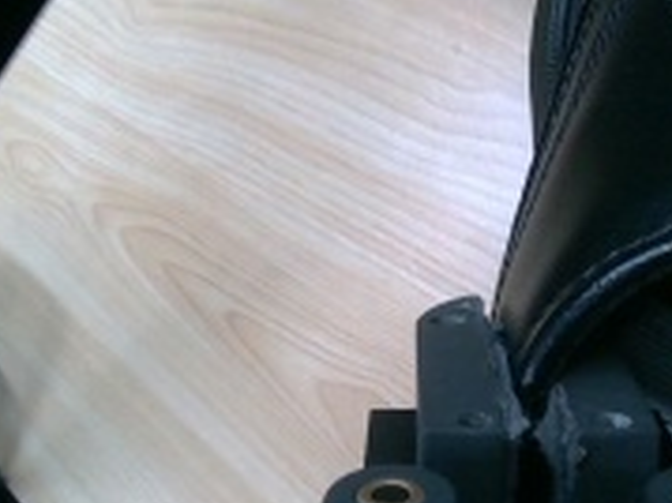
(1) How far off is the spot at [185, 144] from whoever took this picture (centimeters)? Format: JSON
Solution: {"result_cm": 40.6}
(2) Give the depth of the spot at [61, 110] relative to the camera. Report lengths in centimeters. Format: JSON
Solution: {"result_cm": 47.3}
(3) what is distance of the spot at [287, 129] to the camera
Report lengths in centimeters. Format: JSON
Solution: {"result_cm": 37.1}
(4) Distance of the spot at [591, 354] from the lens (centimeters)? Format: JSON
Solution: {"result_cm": 8.8}
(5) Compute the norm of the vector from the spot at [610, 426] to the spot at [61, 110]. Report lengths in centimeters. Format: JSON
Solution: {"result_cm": 44.4}
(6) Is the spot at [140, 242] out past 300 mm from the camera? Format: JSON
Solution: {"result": true}
